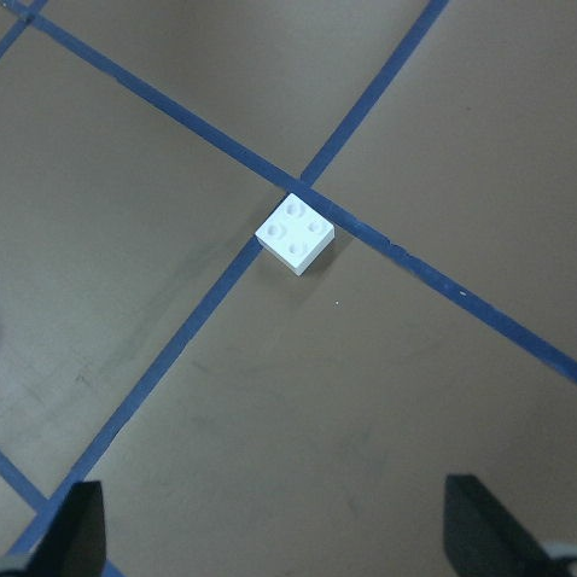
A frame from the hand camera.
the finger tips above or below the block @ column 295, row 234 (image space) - Below.
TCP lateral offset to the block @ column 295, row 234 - 23 millimetres right.
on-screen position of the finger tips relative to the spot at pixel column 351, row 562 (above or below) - Above.
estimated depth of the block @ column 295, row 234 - 312 millimetres.
